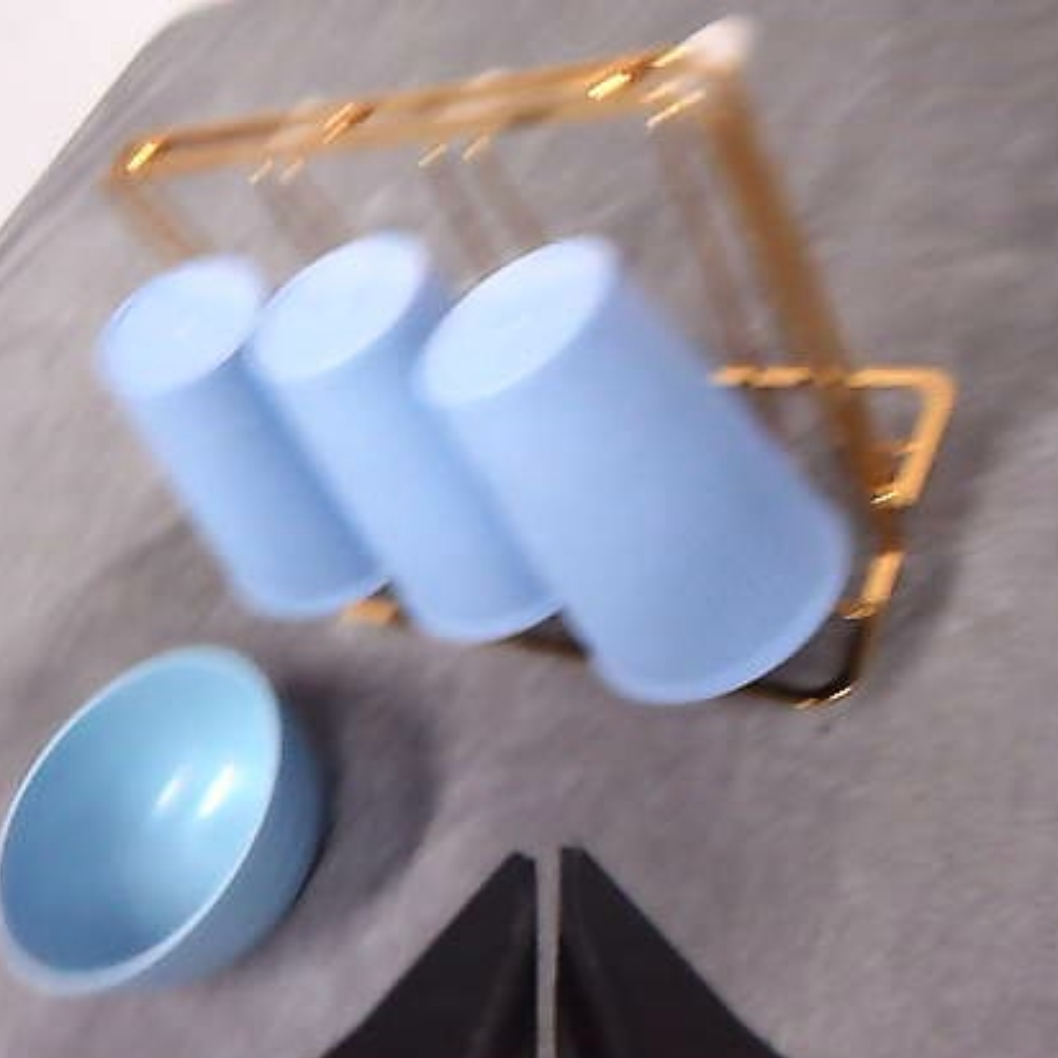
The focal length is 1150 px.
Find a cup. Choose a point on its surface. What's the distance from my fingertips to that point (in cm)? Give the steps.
Where the fingertips would meet: at (551, 891), depth ~ 12.3 cm
Cup: at (694, 558), depth ~ 28.8 cm
Forward = object depth - fingertip depth = 28.8 - 12.3 = 16.5 cm
Right of the fingertips ~ 3.7 cm
Down from the fingertips ~ -4.3 cm
Straight-line distance = sqrt(forward**2 + right**2 + down**2) = sqrt(16.5**2 + 3.7**2 + (-4.3)**2) = 17.4 cm
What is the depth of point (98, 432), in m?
0.657
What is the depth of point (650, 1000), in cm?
8.9
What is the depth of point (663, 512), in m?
0.281
